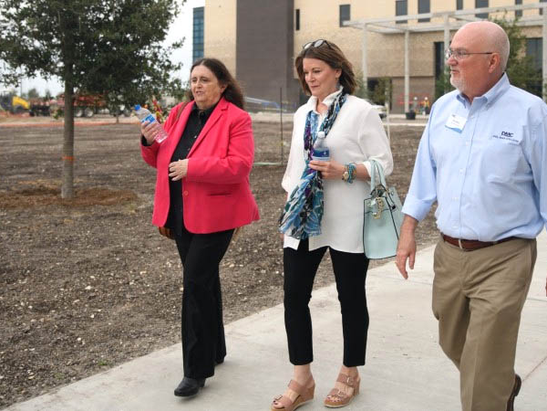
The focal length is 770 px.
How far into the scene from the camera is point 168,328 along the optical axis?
5.66 metres

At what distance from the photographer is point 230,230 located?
4322 millimetres

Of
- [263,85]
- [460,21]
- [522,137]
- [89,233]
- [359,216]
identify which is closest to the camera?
[522,137]

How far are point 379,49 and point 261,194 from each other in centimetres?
5819

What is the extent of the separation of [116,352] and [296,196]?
1.97 metres

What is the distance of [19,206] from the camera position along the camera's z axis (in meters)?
11.4

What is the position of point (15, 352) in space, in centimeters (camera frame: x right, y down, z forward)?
(-173, 98, 512)

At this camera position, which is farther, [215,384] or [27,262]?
[27,262]

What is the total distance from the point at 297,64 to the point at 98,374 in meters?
2.13

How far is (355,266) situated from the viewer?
3953 millimetres

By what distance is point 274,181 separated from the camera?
1509 cm

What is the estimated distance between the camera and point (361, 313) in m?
4.04

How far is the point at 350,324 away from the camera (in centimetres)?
405

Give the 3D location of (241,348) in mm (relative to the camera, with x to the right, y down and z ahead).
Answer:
(-209, 919, 4976)

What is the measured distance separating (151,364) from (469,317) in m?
2.07

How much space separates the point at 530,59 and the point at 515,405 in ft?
143

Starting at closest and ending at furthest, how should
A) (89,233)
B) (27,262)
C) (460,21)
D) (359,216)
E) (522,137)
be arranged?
(522,137)
(359,216)
(27,262)
(89,233)
(460,21)

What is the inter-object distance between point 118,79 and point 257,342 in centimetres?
739

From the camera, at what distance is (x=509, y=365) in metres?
3.18

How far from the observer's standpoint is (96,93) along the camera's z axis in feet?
38.2

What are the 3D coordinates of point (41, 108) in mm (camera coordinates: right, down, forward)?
(-18257, -7645, 60167)

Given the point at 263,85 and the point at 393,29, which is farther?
the point at 263,85
